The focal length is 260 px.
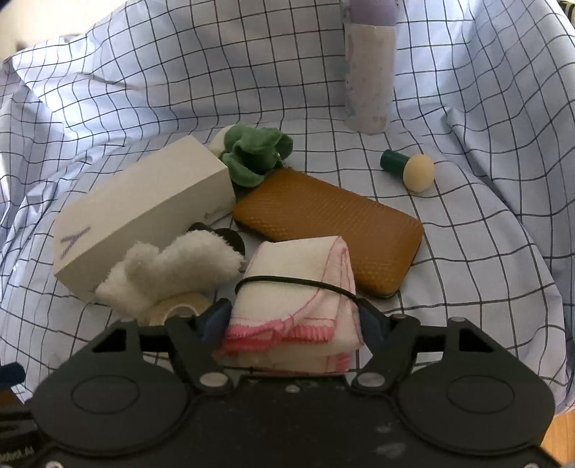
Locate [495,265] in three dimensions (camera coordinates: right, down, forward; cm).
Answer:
(16.8, 2.4, 17.9)

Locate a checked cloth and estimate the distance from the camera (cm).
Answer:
[143, 90], 31.8 cm

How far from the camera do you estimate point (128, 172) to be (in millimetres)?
226

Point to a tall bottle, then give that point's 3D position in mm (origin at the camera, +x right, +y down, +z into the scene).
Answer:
(370, 72), at (88, -191, 261)

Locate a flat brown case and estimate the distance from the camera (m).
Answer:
(323, 223), 0.207 m

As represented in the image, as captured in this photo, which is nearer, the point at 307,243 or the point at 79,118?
the point at 307,243

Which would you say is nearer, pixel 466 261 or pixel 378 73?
pixel 466 261

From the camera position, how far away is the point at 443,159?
0.26m

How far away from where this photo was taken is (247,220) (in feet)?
0.72

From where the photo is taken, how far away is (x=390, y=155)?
0.25 m

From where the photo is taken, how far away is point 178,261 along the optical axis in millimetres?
144

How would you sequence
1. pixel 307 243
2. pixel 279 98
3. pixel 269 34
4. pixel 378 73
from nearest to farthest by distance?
pixel 307 243, pixel 378 73, pixel 269 34, pixel 279 98

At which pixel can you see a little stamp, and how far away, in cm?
(408, 167), 23.7 cm

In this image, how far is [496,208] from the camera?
200 millimetres

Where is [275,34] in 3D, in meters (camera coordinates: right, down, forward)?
(-0.026, -0.280, 0.293)

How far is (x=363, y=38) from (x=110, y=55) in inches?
14.40

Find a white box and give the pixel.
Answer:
[143, 212]

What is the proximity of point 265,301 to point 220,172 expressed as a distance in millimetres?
137

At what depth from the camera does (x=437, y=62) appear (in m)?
0.29

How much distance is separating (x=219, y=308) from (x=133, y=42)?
1.345 feet

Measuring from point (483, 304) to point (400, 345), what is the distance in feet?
0.49

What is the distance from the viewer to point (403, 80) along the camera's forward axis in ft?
1.04
